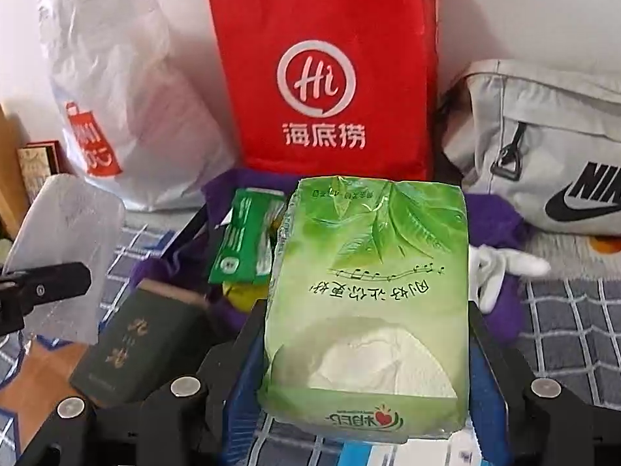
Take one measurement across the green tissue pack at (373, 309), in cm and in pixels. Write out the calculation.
Real size ≈ 5.4 cm
Endpoints: (268, 302), (467, 316)
Size in the image = √((467 − 268)² + (316 − 302)²) = 199 px
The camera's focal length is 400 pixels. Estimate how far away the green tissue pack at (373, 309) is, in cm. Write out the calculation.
Distance from the camera = focal length × real size / size in the image = 400 × 5.4 / 199 = 10.9 cm
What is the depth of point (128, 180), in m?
0.435
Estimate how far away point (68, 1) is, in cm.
29.0
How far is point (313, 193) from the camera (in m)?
0.128
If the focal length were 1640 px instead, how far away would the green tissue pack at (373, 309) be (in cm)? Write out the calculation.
Distance from the camera = focal length × real size / size in the image = 1640 × 5.4 / 199 = 44.5 cm
